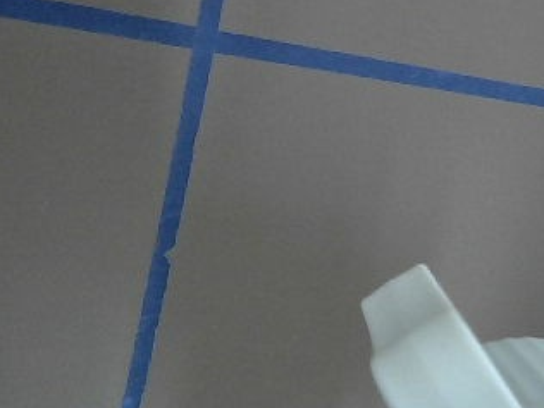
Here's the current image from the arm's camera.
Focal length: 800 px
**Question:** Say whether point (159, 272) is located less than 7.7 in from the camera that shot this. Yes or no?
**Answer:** No.

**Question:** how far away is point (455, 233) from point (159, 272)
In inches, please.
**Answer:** 6.5 in

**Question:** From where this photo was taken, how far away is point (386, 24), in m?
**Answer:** Looks like 0.376 m.

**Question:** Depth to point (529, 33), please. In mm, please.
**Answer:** 405 mm from the camera.

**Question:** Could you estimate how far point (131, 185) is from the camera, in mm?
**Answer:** About 363 mm from the camera.

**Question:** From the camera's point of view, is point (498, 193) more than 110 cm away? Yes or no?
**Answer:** No.

